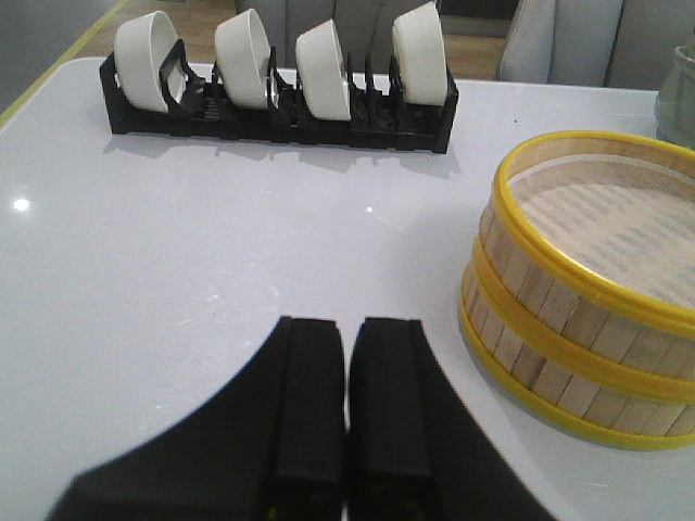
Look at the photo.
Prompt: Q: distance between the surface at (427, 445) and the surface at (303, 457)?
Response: 0.7 inches.

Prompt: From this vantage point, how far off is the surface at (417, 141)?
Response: 25.7 inches.

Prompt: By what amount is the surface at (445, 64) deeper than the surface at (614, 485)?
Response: 10.7 inches.

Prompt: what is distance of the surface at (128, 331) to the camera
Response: 16.2 inches.

